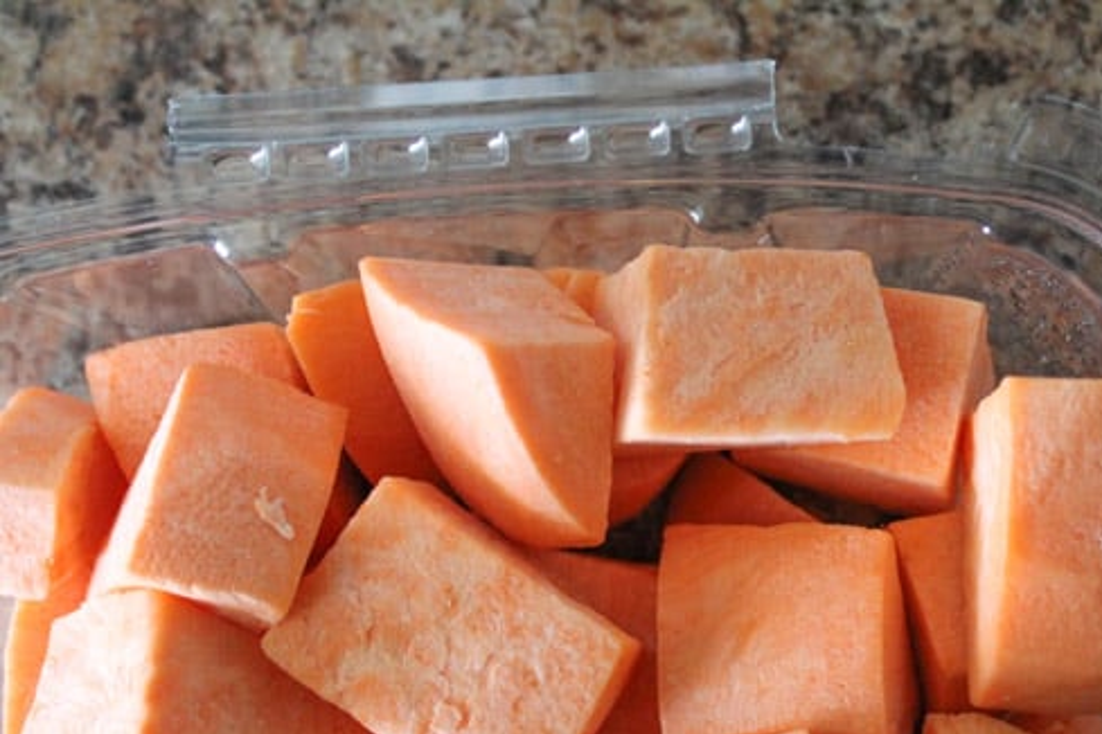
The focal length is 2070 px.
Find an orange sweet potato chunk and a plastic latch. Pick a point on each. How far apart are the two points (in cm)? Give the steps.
Orange sweet potato chunk: at (451, 649), depth ≈ 25.0 cm
Plastic latch: at (474, 124), depth ≈ 27.3 cm
Gap in the image plane ≈ 6.7 cm
Depth gap = 27.3 - 25.0 = 2.3 cm
Distance = sqrt(gap in the image plane^2 + depth gap^2) = sqrt(6.7^2 + 2.3^2) = 7.1 cm
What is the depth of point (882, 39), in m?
0.310
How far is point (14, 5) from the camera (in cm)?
30.9
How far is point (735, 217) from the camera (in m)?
0.278
